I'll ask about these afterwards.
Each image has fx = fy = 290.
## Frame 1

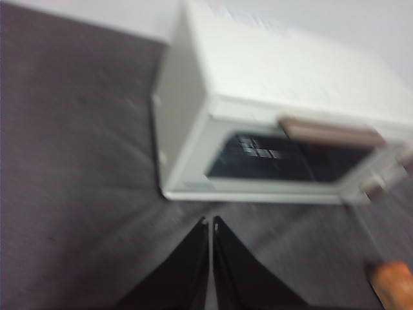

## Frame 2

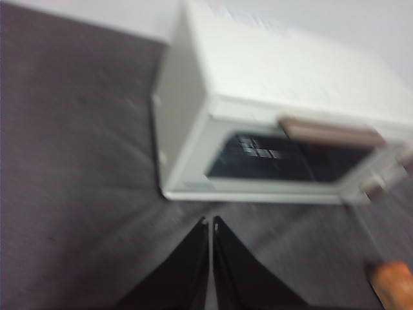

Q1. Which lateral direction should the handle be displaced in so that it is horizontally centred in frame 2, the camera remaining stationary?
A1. left

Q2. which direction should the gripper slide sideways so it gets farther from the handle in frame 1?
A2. left

